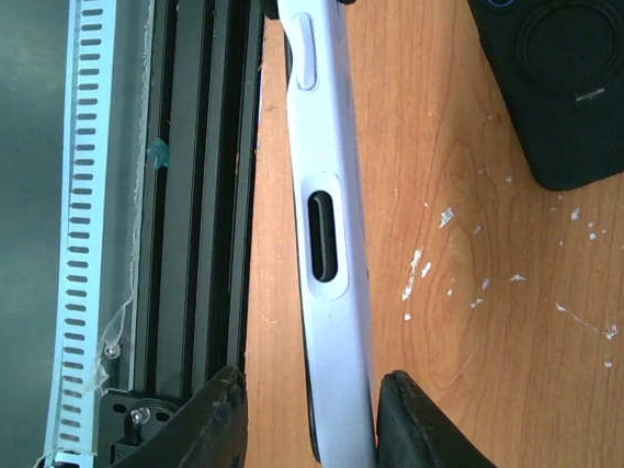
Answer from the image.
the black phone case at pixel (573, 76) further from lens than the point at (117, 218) No
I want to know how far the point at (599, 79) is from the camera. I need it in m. Around 0.233 m
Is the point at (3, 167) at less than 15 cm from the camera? No
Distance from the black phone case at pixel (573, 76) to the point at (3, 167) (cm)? Around 40.5 cm
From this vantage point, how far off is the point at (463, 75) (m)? Around 0.260 m
